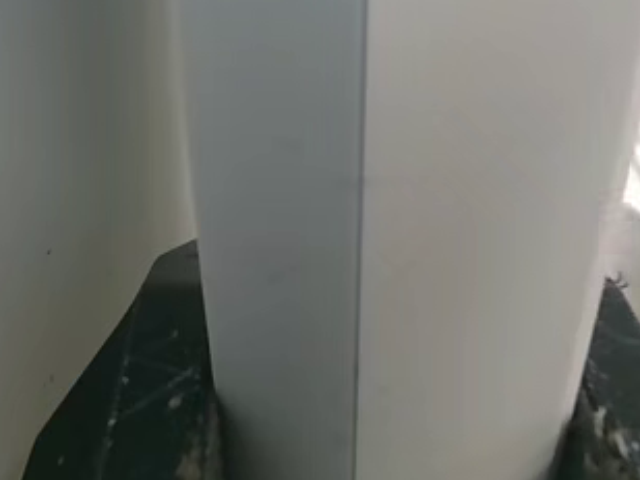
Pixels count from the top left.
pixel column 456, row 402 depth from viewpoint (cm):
6.2
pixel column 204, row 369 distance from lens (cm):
6.6
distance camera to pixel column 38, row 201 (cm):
9.7
